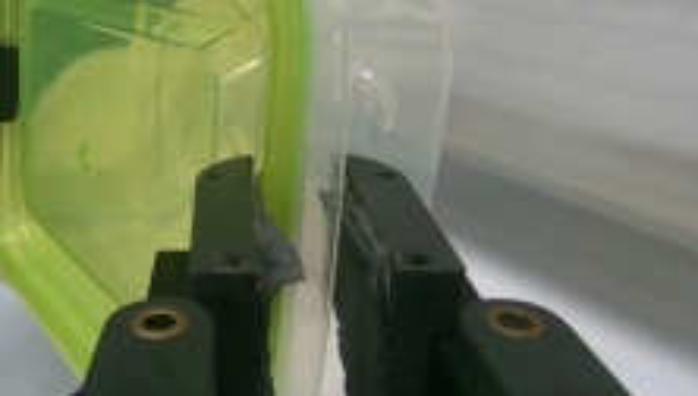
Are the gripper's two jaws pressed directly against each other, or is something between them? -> Something is between them
How far off is the spot at column 482, row 168 from whoever took this picture in meters? -> 0.359 meters.
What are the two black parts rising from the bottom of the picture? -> Gripper jaws
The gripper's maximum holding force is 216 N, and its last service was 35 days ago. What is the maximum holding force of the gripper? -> The gripper's maximum holding force is 216 N.
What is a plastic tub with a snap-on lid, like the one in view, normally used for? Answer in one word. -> Storage
Between the spot at column 551, row 281 and the spot at column 14, row 359, which is further from where the shot was taken? -> The spot at column 14, row 359.
If you measured from the camera, would the spot at column 620, row 4 or the container at column 152, row 64 be closer? -> The container at column 152, row 64.
